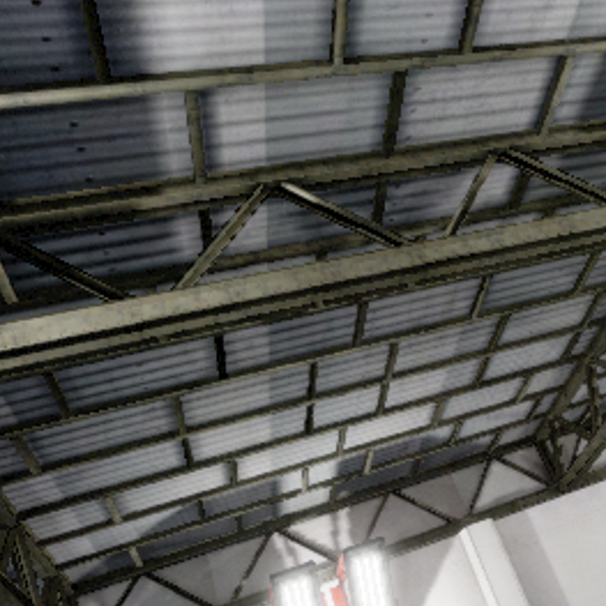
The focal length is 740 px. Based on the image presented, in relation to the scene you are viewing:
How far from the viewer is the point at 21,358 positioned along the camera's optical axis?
4850 mm

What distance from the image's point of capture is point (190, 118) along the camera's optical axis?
5.09 m

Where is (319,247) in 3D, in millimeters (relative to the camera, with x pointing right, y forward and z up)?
(191, 6551, 481)

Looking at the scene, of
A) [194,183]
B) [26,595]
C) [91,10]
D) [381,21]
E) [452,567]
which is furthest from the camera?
[452,567]

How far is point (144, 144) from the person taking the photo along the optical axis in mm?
5273

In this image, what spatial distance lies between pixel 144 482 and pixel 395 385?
10.3 ft

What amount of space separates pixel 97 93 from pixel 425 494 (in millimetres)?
9221

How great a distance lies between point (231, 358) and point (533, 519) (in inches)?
268

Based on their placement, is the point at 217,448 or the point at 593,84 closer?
the point at 593,84

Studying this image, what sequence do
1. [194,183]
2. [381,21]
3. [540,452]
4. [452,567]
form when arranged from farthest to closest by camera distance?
[540,452], [452,567], [194,183], [381,21]

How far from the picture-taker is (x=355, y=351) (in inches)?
324

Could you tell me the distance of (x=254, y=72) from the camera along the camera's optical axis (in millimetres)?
4893

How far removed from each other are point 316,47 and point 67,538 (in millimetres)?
7330

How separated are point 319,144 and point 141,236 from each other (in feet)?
4.98

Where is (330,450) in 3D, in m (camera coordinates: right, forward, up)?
(0.47, 10.44, -2.04)

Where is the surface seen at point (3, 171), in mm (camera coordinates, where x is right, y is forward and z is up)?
(-1805, 5207, 835)

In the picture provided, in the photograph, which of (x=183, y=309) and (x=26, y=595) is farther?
(x=26, y=595)

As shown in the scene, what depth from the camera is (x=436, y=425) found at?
10706 mm

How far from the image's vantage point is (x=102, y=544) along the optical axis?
1065 centimetres

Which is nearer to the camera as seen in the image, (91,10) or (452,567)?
(91,10)

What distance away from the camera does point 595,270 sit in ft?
27.7

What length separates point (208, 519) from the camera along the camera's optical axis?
1099 cm

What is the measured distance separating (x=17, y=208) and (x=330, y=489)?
296 inches
